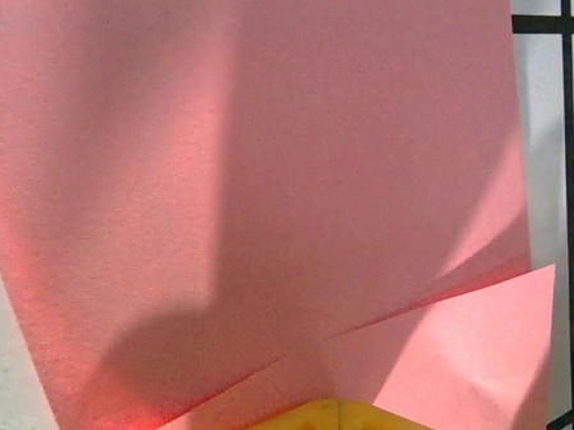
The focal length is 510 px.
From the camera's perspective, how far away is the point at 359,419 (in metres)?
0.080

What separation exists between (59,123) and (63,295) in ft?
0.075

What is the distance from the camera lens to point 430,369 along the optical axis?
0.339 ft

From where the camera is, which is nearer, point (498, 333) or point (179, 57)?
point (179, 57)

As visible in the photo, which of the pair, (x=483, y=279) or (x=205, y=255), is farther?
(x=483, y=279)

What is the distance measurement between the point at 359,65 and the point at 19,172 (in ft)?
0.184

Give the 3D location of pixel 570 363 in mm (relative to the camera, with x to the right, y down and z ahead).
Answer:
(75, 39, 127)

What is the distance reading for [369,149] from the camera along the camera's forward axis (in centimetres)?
9.2

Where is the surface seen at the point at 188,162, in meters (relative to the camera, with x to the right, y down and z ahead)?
(-0.014, -0.008, 0.077)

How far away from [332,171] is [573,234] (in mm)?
74

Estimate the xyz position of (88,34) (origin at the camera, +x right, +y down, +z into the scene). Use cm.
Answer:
(-2.6, -2.4, 7.0)

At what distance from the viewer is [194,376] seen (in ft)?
0.260

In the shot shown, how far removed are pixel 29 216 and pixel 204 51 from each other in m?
0.034

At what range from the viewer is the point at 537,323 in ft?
0.391

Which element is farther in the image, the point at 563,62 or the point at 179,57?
the point at 563,62

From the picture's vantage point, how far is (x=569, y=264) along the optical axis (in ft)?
0.405

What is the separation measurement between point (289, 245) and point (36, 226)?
0.037 m

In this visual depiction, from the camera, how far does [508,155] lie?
0.110 meters

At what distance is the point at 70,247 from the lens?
0.071 m

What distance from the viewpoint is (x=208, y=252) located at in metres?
0.079

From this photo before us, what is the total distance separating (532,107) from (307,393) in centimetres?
8.0
